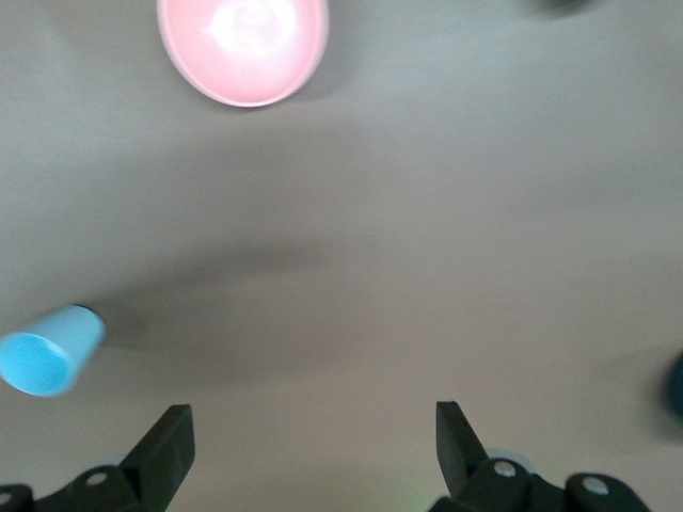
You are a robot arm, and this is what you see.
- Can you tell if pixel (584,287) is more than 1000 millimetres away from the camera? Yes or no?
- No.
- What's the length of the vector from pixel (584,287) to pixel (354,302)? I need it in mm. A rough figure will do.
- 273 millimetres.
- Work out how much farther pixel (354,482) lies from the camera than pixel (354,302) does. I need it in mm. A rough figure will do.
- 113 millimetres.
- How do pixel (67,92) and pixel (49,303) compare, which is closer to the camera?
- Pixel (67,92).
